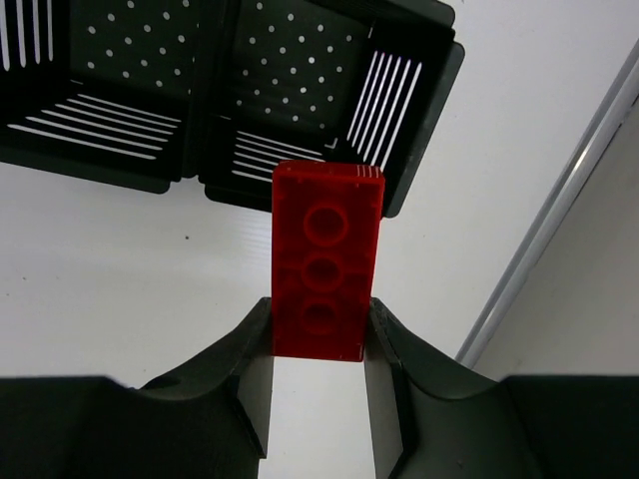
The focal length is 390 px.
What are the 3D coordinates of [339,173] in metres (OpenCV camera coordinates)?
(0.004, -0.021, 0.116)

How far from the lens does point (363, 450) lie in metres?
0.446

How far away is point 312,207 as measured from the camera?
0.382 ft

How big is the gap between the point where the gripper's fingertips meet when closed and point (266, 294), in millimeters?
169

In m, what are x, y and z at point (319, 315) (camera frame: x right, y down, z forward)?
(-0.003, 0.023, 0.130)

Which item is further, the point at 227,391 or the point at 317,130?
the point at 317,130

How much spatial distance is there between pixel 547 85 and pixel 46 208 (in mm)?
339

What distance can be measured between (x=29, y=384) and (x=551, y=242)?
0.378 metres

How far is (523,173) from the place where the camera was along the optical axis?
29.6 cm

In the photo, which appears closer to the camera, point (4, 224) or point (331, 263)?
point (331, 263)

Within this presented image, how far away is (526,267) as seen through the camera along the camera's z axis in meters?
0.347

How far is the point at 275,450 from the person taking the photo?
41.7 cm

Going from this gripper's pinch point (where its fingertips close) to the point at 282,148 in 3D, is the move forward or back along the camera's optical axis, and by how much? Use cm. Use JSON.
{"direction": "forward", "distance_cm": 7.5}

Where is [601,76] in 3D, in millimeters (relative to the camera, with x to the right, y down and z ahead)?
(189, -116, 268)

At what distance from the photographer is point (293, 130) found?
248 millimetres

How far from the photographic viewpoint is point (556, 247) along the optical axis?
344mm

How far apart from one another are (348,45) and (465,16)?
0.074m

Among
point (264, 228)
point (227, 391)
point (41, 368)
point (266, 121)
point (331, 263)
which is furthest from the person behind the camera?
point (41, 368)

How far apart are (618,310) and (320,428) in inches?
11.65

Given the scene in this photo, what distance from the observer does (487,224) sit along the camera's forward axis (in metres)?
0.314

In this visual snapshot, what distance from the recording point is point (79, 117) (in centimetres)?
17.4

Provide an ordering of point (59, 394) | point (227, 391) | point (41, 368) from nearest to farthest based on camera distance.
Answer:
point (59, 394) < point (227, 391) < point (41, 368)

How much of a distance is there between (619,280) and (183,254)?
342mm

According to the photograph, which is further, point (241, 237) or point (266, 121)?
point (241, 237)

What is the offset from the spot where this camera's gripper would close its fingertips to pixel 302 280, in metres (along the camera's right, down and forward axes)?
(-0.005, -0.010, -0.024)

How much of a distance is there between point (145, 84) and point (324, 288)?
175 mm

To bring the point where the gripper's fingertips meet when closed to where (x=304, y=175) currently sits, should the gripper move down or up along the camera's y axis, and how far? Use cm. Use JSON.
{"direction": "up", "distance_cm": 4.1}
